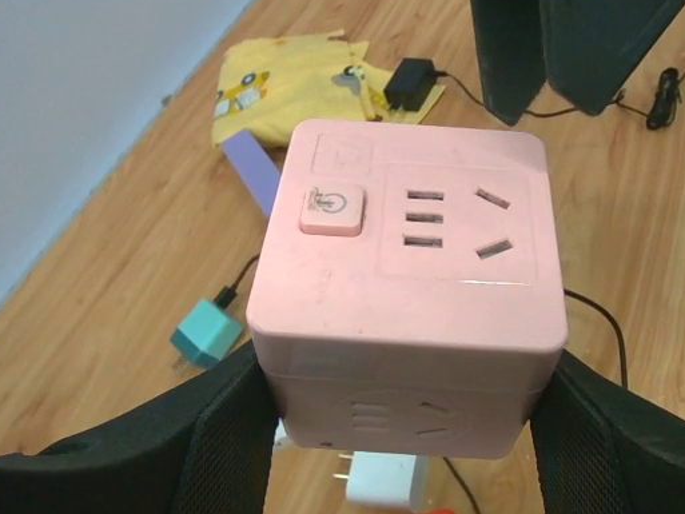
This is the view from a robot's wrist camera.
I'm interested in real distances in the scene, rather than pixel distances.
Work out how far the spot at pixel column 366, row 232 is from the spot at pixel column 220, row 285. 17.2 inches
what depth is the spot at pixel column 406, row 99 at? 22.2 inches
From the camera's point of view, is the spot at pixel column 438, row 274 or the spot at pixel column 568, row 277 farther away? the spot at pixel column 568, row 277
